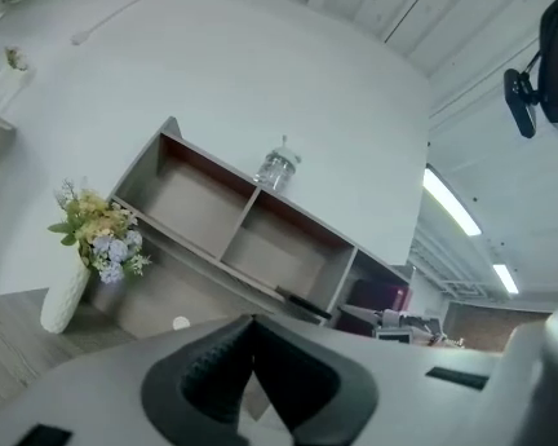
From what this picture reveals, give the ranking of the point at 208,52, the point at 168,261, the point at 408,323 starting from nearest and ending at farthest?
the point at 408,323, the point at 168,261, the point at 208,52

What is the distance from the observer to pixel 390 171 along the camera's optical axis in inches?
31.46

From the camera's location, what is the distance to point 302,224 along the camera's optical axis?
568mm

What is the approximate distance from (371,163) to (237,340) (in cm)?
85.2

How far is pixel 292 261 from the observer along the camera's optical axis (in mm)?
609

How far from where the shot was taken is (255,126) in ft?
2.132

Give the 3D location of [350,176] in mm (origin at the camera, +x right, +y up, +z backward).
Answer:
(276, 176, -728)

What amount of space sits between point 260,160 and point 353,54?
3.163 ft

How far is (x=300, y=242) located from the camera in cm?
62.5

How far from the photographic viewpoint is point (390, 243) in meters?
0.737

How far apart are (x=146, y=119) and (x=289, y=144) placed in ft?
1.725

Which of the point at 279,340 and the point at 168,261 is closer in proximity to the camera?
the point at 279,340

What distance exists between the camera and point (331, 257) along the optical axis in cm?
60.7

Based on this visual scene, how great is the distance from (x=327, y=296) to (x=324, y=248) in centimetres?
17.7

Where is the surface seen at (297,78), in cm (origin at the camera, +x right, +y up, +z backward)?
(10.0, 63.6, -74.9)

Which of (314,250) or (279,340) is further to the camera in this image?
(314,250)

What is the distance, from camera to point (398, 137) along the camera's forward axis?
33.88 inches
